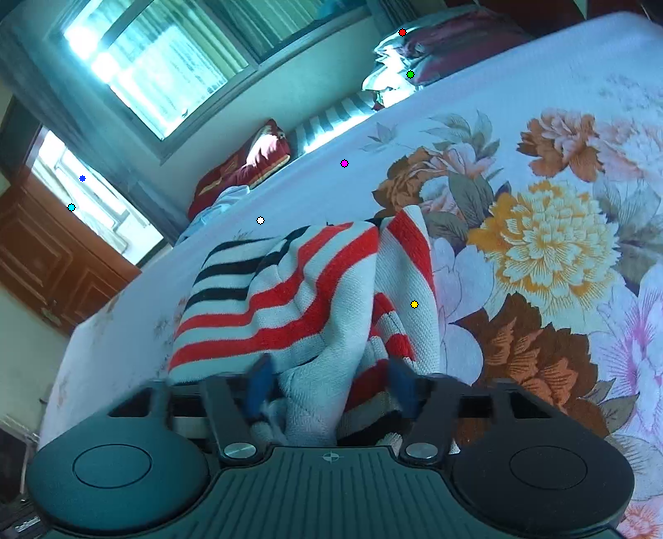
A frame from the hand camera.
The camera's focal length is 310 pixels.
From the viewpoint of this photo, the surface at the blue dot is 3074 millimetres away.
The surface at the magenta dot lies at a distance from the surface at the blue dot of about 4590 millimetres.
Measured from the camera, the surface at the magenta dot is 383 millimetres away.
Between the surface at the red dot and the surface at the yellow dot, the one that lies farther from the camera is the surface at the red dot.
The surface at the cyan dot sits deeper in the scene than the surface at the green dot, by 2231 millimetres.
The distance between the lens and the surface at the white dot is 422 millimetres.
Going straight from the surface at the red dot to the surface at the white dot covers 896 millimetres.
